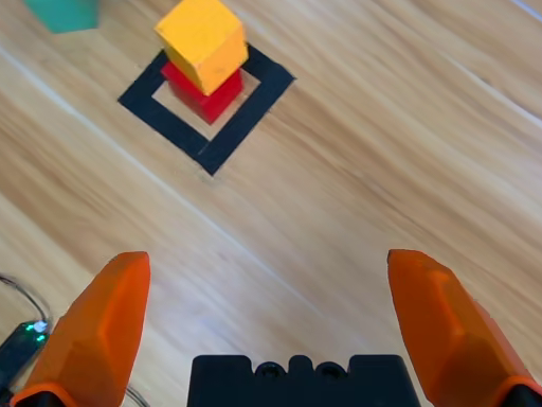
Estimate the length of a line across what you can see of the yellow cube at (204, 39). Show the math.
Physical size ~ 5.3 cm
Edge pixels: (174, 9), (235, 70)
Size in pixels = sqrt((235 - 174)**2 + (70 - 9)**2) = 86 px
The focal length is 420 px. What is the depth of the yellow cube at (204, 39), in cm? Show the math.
Distance = focal length * physical size / size in pixels = 420 * 5.3 / 86 = 25.9 cm
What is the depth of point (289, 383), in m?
0.077
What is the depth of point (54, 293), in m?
0.326
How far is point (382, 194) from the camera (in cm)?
31.6
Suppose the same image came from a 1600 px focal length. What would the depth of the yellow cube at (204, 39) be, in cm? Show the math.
Distance = focal length * physical size / size in pixels = 1600 * 5.3 / 86 = 98.6 cm
